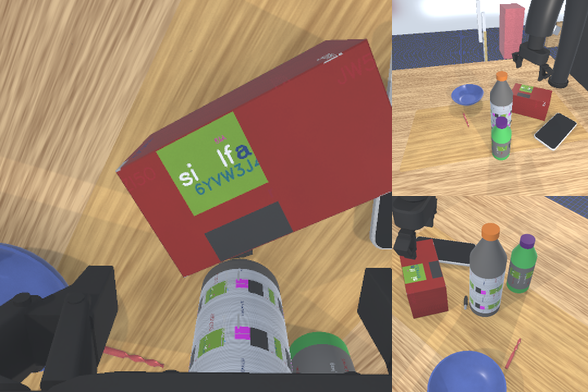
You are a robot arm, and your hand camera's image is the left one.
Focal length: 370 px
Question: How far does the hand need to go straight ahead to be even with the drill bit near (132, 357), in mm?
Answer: The drill bit near (132, 357) is 168 millimetres ahead.

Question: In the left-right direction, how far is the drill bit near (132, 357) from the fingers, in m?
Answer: 0.084 metres to the left or so.

